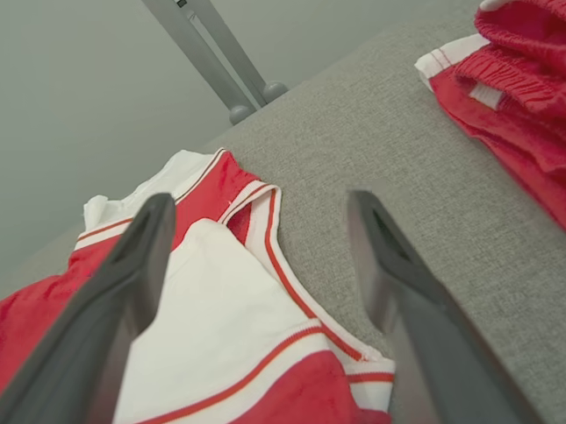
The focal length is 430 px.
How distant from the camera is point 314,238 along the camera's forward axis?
24.2 centimetres

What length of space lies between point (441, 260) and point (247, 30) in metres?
0.540

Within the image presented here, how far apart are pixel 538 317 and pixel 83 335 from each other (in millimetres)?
158

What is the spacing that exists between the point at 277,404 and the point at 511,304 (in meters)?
0.095

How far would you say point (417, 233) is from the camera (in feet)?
0.694

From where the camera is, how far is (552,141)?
188 mm

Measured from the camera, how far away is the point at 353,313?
20.3cm

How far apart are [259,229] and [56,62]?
0.529 metres

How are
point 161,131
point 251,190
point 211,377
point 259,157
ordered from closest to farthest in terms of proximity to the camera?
1. point 211,377
2. point 251,190
3. point 259,157
4. point 161,131

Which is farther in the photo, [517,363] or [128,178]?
[128,178]

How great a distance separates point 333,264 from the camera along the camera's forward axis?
0.225 meters

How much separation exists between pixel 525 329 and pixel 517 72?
116 millimetres

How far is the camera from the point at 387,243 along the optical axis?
92 millimetres

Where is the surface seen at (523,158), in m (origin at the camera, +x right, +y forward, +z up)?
(0.102, 0.191, 0.023)

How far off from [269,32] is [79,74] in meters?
0.300

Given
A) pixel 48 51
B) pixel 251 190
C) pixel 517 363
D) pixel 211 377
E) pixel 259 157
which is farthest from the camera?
pixel 48 51

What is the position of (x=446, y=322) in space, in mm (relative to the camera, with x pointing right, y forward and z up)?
(26, 74, -18)

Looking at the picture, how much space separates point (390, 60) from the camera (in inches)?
12.94

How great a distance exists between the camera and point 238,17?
61.7 cm

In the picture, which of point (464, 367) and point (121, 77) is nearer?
point (464, 367)

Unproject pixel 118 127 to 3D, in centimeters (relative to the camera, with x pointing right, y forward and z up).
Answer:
(-27.5, 69.4, 14.1)

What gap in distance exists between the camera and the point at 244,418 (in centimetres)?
17.6

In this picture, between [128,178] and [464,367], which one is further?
[128,178]
